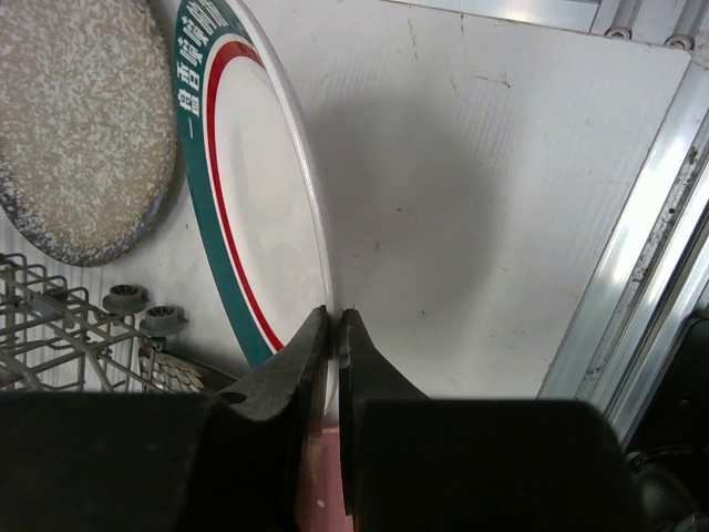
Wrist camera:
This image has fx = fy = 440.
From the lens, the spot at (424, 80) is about 26.3 centimetres away.
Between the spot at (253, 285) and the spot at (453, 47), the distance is 18.4 centimetres.
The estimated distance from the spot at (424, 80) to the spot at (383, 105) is 3.0 centimetres.
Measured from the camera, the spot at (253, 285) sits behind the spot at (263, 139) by 5.6 centimetres.
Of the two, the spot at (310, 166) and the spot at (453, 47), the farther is the spot at (453, 47).
